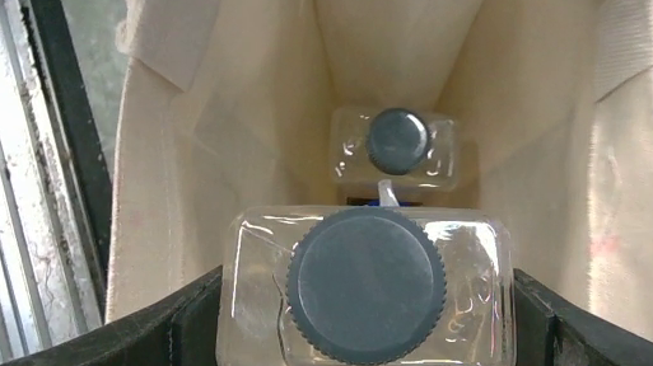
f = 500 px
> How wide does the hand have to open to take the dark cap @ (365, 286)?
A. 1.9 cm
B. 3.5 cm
B.
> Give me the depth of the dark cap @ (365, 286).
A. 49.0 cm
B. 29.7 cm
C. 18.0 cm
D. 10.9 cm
D.
